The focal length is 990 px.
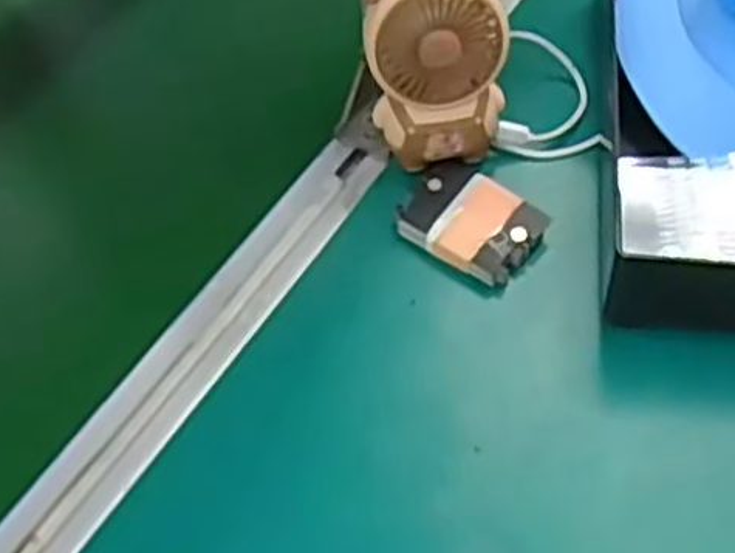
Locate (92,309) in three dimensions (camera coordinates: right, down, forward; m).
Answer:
(-0.207, 0.025, 0.770)

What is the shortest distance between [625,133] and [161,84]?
36.9 centimetres

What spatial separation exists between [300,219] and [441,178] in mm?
80

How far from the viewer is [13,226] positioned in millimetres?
733

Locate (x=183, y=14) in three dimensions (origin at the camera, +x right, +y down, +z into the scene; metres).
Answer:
(-0.133, -0.191, 0.738)

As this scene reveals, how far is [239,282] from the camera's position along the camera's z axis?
20.62 inches

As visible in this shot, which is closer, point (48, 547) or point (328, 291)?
point (48, 547)

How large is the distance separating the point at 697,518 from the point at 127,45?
0.516m

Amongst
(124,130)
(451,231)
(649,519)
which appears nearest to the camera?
(649,519)

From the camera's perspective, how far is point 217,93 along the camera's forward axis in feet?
2.521

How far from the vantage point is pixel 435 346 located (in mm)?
487

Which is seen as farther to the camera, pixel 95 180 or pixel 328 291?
pixel 95 180

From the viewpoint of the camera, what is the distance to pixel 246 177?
0.796m

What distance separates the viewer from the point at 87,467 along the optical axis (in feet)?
1.539

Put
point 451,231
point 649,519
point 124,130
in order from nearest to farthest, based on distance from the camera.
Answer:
point 649,519 → point 451,231 → point 124,130

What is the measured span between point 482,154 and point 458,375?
13.2 centimetres

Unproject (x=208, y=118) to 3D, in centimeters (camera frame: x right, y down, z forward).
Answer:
(-12.1, -12.1, 77.5)

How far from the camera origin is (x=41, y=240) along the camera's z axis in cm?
74.6

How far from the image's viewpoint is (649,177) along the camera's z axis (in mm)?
507

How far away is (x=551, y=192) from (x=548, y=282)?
56 millimetres

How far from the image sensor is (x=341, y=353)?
494mm

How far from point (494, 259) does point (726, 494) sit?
0.157 m

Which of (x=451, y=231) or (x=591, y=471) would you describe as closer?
(x=591, y=471)
